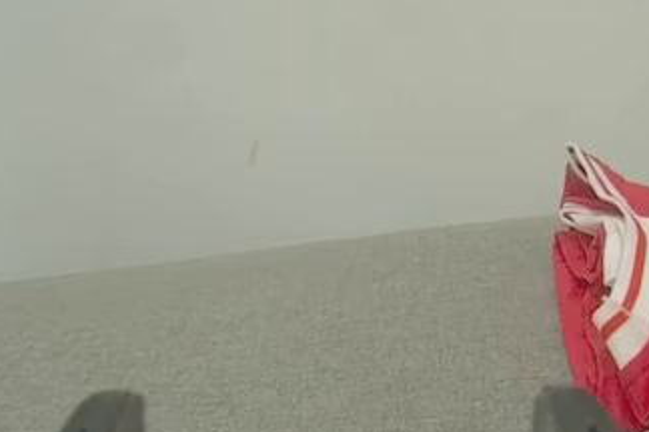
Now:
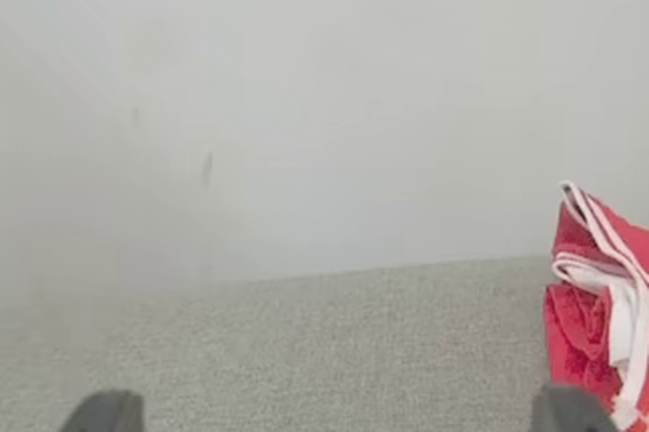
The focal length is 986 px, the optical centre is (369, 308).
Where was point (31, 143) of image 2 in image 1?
[92, 129]
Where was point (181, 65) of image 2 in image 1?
[226, 56]
